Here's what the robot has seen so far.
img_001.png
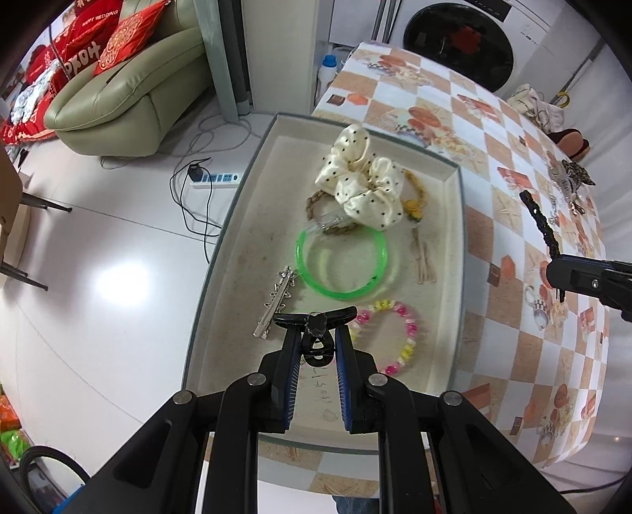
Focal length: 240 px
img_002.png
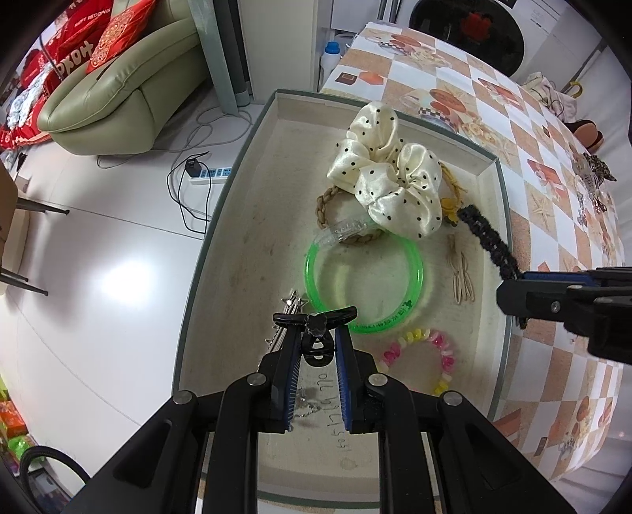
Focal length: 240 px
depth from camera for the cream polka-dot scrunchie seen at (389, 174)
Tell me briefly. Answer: Close to 133mm.
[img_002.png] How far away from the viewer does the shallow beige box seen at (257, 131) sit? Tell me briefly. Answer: Looks like 154mm.
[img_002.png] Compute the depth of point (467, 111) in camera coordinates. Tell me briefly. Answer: 221mm, roughly.
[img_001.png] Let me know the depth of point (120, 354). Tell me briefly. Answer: About 648mm.
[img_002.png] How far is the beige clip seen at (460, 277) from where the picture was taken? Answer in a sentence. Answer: Its depth is about 168mm.
